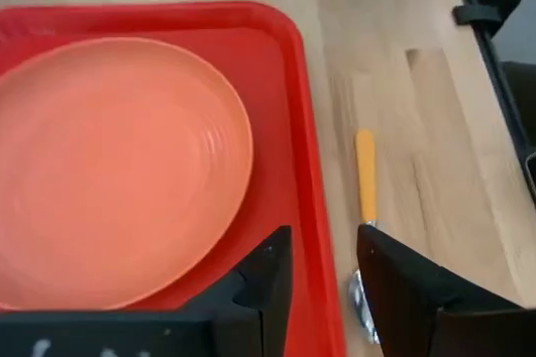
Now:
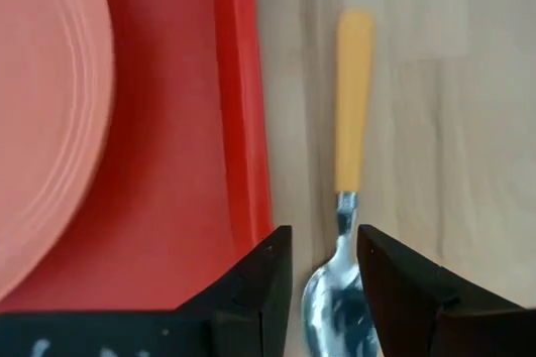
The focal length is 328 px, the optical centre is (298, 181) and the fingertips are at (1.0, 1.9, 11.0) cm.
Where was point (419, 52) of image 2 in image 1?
[401, 150]
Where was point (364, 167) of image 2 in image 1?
[379, 213]
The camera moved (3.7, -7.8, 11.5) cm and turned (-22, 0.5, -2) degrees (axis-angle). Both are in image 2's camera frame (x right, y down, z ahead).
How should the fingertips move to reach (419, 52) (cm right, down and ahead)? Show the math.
Same point in image 1: (401, 150)
Lens distortion: small
With the camera's turn undone = (401, 150) rotated by (22, -0.5, 2) degrees = (413, 16)
Shift in y = 16 − 52 = -36 px
Pixels from centre = 16 − 181 = -165 px
Depth = (focal length × move down − pixels from centre × move ahead) ÷ shift = (328 × (-7.8) − (-165) × 11.5) ÷ (-36) = (-2558.4 − (-1897.5)) ÷ (-36) = -660.9 ÷ (-36) = 18.4 cm
Right of the camera = (x − centre x) × depth ÷ focal length = (419 − 298) × 18.4 ÷ 328 = 6.8 cm
Down from the camera = (y − centre y) × depth ÷ focal length = (52 − 181) × 18.4 ÷ 328 = -7.2 cm
Offset = (right, down, depth) − fingertips = (6.8, -7.2, 18.4) − (1.0, 1.9, 11.0) = (5.8, -9.1, 7.4) cm
Between the fingers? no
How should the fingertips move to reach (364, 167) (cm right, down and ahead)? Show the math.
Same point in image 1: (379, 213)
Lens distortion: small
With the camera's turn undone = (379, 213) rotated by (22, -0.5, 2) degrees = (380, 87)
Shift in y = 87 − 167 = -80 px
Pixels from centre = 87 − 181 = -94 px
Depth = (focal length × move down − pixels from centre × move ahead) ÷ shift = (328 × (-7.8) − (-94) × 11.5) ÷ (-80) = (-2558.4 − (-1081)) ÷ (-80) = -1477.4 ÷ (-80) = 18.5 cm
Right of the camera = (x − centre x) × depth ÷ focal length = (364 − 298) × 18.5 ÷ 328 = 3.7 cm
Down from the camera = (y − centre y) × depth ÷ focal length = (167 − 181) × 18.5 ÷ 328 = -0.8 cm
Offset = (right, down, depth) − fingertips = (3.7, -0.8, 18.5) − (1.0, 1.9, 11.0) = (2.7, -2.7, 7.5) cm
Between the fingers? no
